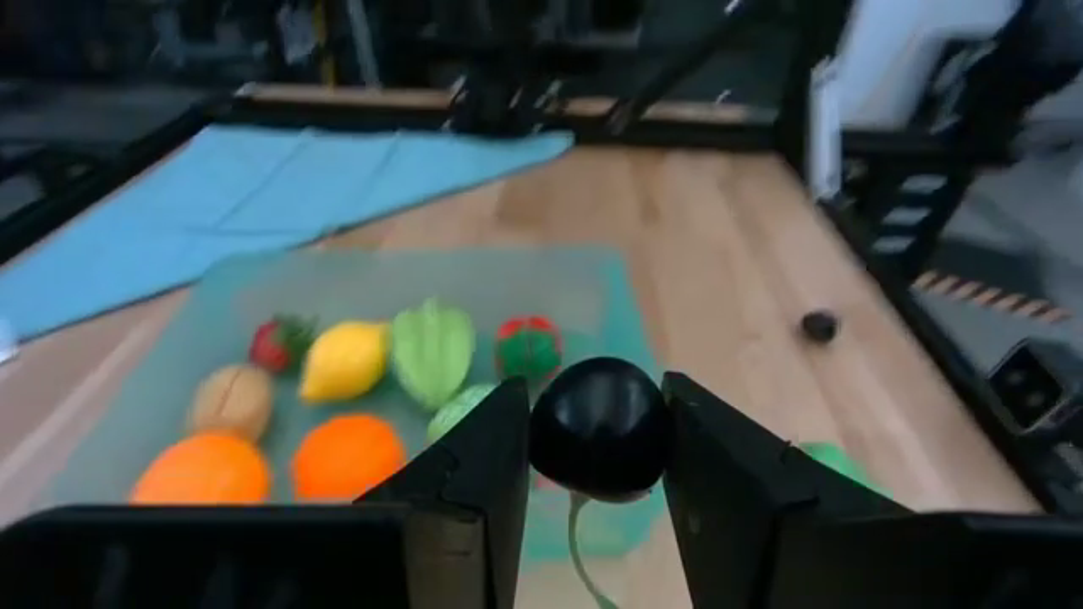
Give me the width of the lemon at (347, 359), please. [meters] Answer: 0.04 meters
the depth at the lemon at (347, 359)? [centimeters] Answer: 32 centimeters
